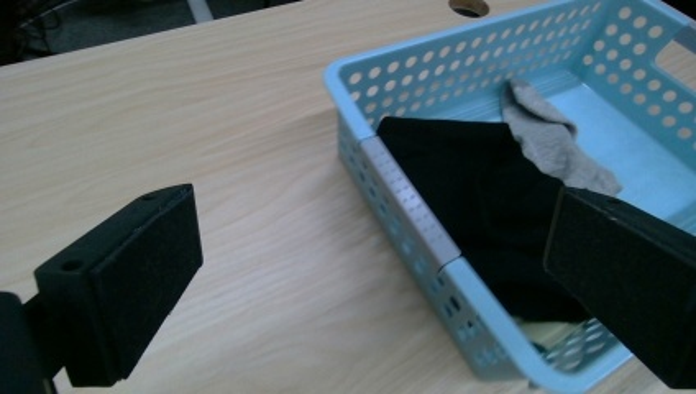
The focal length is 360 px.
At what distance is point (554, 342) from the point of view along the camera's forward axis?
195 millimetres

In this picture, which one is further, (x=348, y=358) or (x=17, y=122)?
(x=17, y=122)

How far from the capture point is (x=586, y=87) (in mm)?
355

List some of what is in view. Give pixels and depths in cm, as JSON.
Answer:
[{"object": "black cloth", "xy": [483, 204], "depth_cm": 21.8}, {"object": "basket", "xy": [411, 210], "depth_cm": 17.3}]

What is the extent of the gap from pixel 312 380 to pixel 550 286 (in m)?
0.142

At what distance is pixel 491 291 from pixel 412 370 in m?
0.067

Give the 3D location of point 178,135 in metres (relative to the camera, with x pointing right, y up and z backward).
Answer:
(-0.142, 0.052, -0.297)

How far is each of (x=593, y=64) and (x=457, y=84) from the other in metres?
0.155

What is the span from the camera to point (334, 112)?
1.053ft

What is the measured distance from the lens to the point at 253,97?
32.5cm

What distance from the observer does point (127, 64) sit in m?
0.340

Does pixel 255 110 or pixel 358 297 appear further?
pixel 255 110

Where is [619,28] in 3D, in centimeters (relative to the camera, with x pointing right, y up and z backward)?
(24.2, 15.0, -31.5)

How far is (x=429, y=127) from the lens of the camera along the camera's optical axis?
9.79 inches

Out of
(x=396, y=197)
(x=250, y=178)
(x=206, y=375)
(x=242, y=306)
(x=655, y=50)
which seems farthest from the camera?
(x=655, y=50)

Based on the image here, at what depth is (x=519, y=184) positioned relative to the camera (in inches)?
8.93

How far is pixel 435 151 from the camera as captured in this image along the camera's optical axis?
0.798ft

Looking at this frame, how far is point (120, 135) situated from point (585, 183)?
0.360 metres
